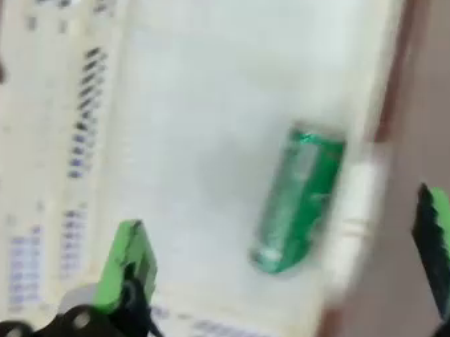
Could you tell me the width of the green can? I need it in centimetres. Just the number.
Answer: 5.6
